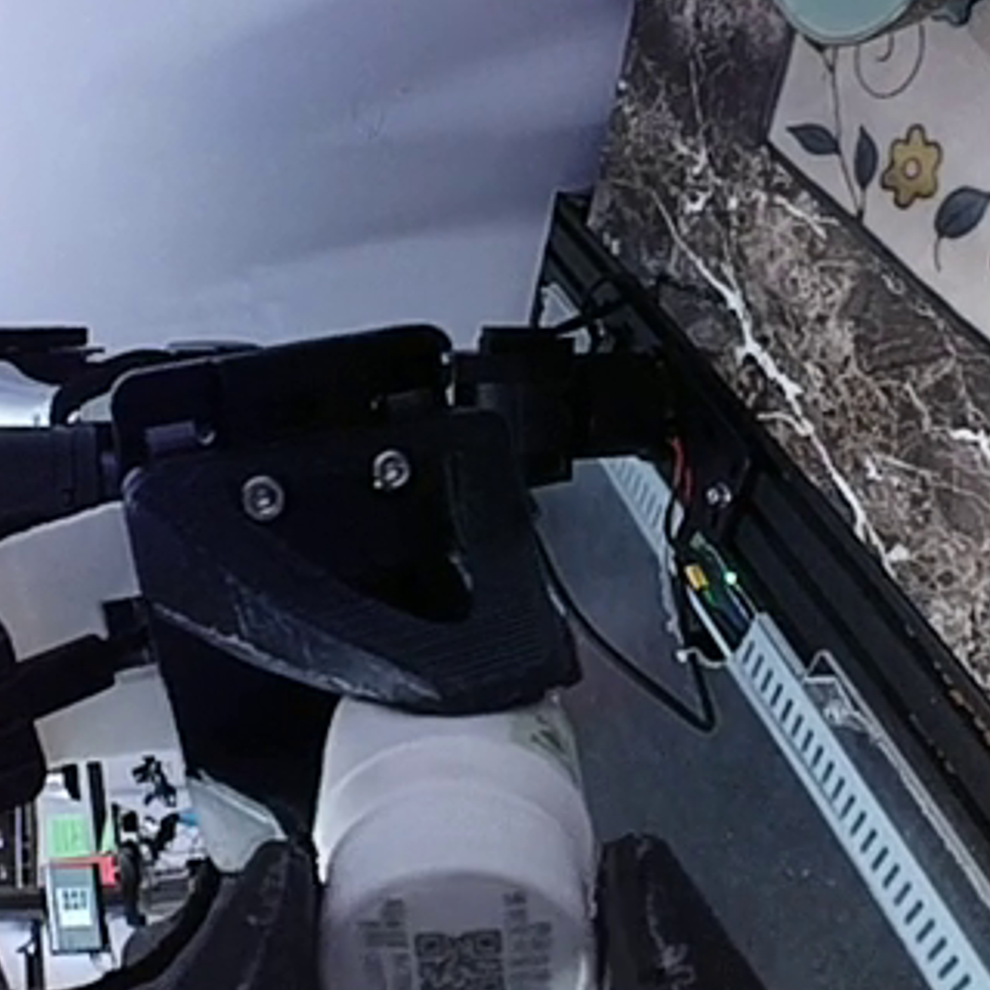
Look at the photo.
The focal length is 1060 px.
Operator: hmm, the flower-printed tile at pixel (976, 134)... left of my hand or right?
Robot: Right.
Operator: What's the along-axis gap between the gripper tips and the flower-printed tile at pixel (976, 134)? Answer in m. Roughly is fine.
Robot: 0.32 m.
